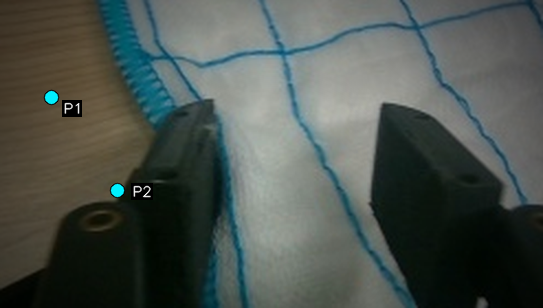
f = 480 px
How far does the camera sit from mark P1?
4.3 inches
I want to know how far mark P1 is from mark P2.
1.1 inches
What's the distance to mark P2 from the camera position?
4.1 inches
